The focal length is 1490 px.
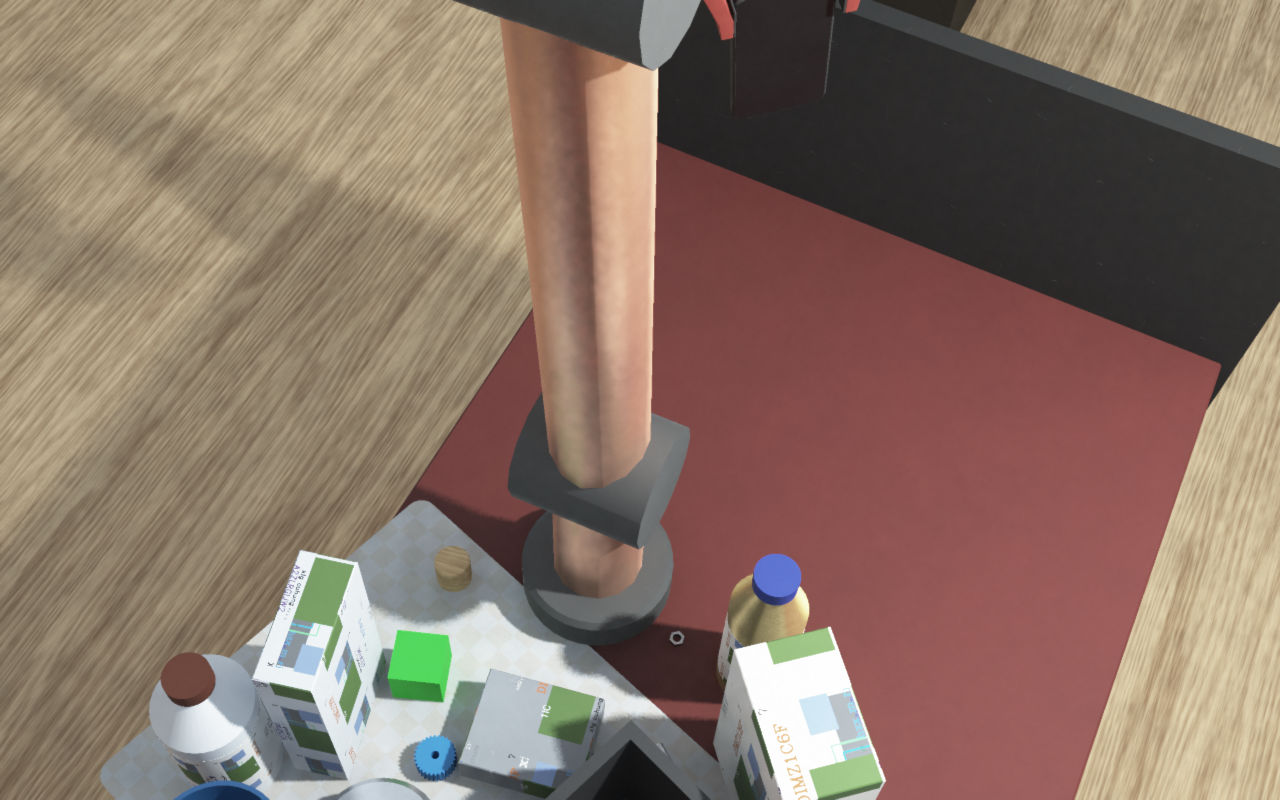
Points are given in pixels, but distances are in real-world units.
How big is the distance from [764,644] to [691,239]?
477mm

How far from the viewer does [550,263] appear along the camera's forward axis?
0.710 m

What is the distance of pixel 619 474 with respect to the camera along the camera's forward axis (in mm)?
909

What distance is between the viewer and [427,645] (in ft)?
3.399

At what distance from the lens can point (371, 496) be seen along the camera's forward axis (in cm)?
208.2

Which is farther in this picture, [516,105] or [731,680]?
[731,680]

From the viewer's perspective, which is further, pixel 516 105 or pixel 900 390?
pixel 900 390

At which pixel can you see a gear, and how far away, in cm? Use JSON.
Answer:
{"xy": [438, 764], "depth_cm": 101.4}

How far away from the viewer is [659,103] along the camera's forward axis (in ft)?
4.262

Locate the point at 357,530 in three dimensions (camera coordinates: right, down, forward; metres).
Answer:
(-0.389, 0.180, 2.053)

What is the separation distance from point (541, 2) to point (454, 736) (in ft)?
2.089

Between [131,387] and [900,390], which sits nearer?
[900,390]

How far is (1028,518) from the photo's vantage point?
1.148 meters

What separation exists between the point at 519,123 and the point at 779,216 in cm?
69.1

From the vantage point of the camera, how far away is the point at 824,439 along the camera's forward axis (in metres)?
1.180

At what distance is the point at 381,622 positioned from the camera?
1083mm

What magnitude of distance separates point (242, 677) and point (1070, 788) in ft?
1.858

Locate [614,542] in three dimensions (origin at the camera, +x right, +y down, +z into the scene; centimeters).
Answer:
(-1.7, 9.5, 99.1)
